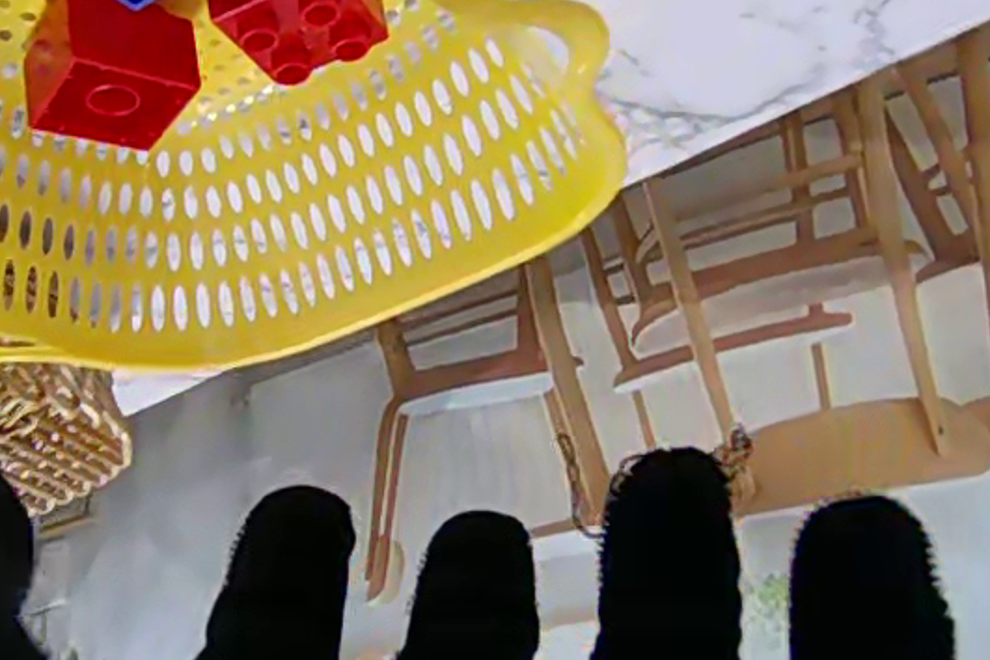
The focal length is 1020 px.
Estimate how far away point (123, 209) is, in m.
0.292
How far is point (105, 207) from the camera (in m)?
0.288
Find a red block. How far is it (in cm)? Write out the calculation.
Location: (110, 56)
Endpoints: (31, 45), (190, 98)
Size in the image = √((190 - 31)² + (98 - 45)²) = 168 px
Physical size ≈ 3.7 cm
Depth = focal length · physical size / size in the image = 1020 · 3.7 / 168 = 22.5 cm
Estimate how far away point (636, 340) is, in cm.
69.2
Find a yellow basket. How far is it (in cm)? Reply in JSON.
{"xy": [343, 191], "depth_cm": 29.0}
